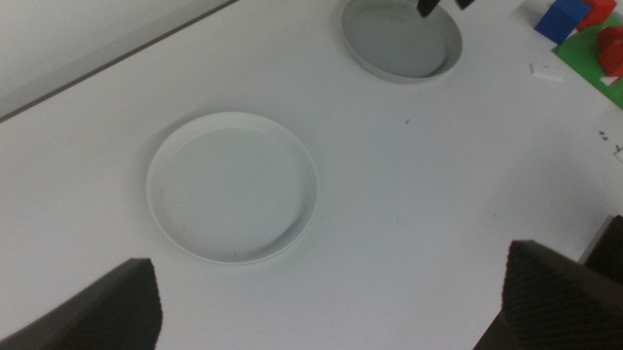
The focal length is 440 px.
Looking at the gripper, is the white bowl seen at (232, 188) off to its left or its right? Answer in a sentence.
To reach the white bowl seen at (232, 188), the hand has to go left.

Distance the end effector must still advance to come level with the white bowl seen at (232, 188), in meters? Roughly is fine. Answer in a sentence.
Along where the gripper points, the separation between its tips and the white bowl seen at (232, 188) is 0.37 m.

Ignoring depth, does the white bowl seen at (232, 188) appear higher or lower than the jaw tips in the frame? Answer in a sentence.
In the frame, the white bowl seen at (232, 188) appears higher than the jaw tips.

